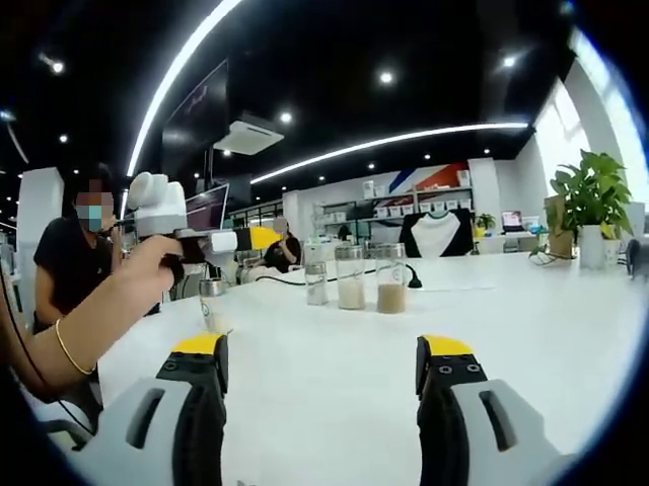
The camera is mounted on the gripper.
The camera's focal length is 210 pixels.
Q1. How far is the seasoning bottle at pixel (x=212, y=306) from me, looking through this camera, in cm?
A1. Roughly 28.8 cm from the viewpoint.

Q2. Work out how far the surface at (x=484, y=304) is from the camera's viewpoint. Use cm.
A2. Somewhere near 29.9 cm.

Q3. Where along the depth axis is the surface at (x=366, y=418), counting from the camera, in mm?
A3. 124 mm from the camera.

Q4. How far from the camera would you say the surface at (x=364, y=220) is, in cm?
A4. Approximately 400.5 cm.

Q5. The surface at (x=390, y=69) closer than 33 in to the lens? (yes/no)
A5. No

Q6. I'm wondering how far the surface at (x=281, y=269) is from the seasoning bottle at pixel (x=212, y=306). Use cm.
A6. They're about 224.2 cm apart.

